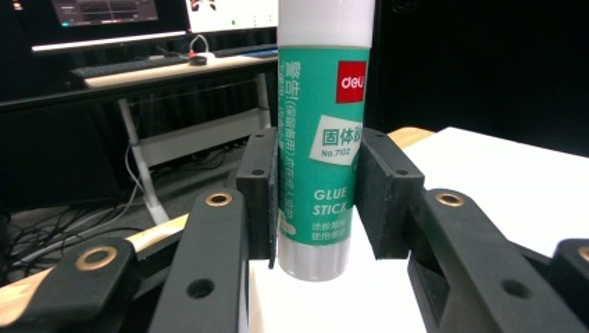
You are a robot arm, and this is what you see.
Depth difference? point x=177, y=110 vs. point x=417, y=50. 0.61m
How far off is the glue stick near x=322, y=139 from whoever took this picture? 0.08m
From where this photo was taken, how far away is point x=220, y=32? 1.55m
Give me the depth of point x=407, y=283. 0.28m
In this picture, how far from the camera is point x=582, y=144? 0.80m
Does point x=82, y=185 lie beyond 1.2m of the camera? Yes
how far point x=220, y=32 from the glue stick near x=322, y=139 1.67m
